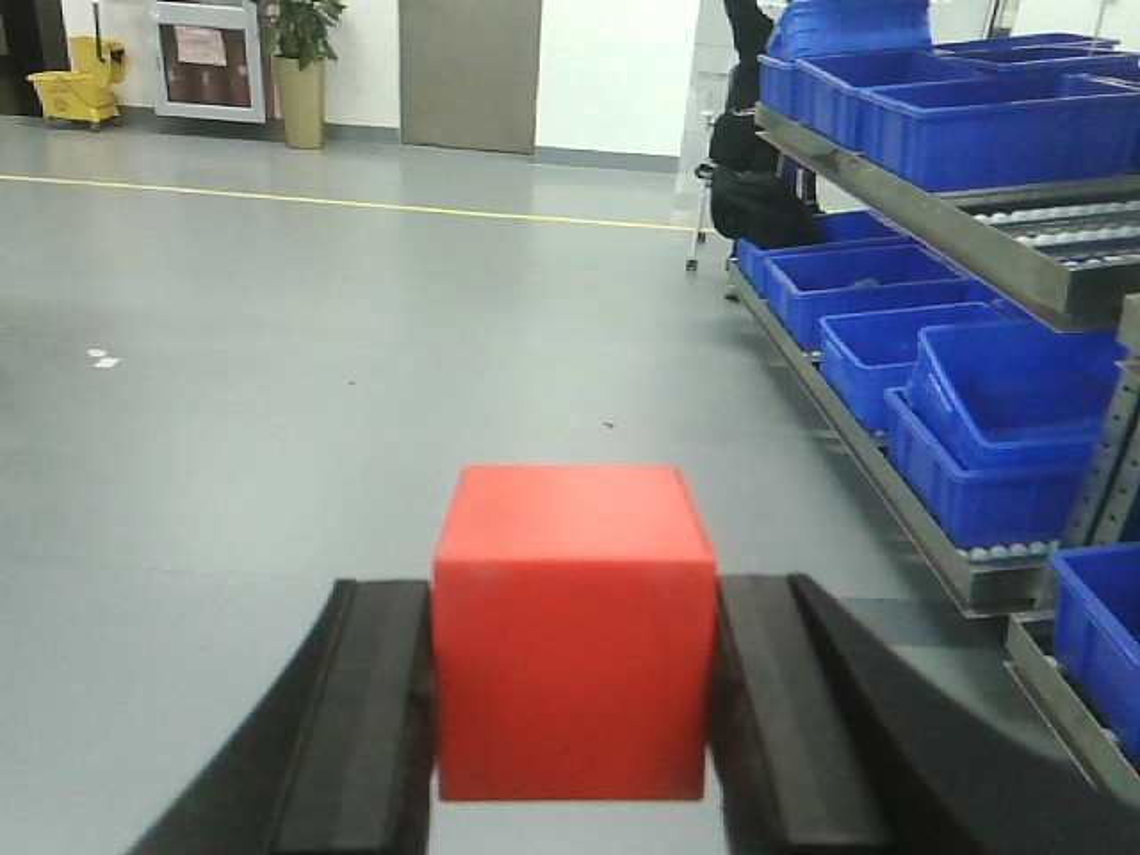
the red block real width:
0.034 metres.
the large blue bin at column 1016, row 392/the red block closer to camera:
The red block.
